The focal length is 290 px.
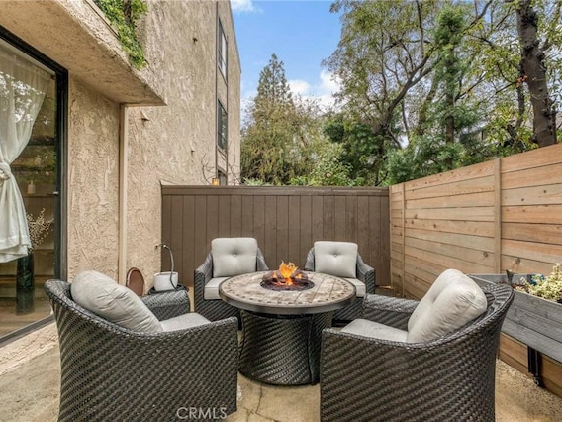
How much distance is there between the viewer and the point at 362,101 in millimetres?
9045

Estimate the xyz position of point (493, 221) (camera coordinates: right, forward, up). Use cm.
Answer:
(183, 243, -9)

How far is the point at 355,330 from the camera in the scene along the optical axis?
1.91 meters

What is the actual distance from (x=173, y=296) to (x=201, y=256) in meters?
2.54

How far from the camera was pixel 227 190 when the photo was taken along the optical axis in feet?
15.7

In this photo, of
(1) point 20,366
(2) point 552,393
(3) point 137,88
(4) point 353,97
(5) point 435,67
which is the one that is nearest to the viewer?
(2) point 552,393

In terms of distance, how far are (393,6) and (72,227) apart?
9.48 m

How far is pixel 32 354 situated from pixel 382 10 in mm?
10150

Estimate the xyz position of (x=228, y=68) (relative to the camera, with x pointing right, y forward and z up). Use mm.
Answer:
(-1893, 10488, 5128)

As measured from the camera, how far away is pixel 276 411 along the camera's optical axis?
6.08 feet

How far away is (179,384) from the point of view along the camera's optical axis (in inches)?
59.1

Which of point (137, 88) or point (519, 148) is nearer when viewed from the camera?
point (137, 88)

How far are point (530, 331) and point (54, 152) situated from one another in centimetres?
385

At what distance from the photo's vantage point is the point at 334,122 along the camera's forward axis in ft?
30.1

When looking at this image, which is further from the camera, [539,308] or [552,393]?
[552,393]

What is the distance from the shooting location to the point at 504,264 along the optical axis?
2.32 meters

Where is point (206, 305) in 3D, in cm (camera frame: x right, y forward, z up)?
(-76, 297, -96)

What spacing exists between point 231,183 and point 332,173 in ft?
14.4

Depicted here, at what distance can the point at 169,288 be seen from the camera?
3873 millimetres

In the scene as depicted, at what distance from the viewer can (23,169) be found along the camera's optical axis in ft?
8.00

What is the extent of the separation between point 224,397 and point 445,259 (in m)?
2.68

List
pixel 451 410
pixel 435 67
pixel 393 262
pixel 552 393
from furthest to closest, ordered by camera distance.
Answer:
pixel 435 67 → pixel 393 262 → pixel 552 393 → pixel 451 410
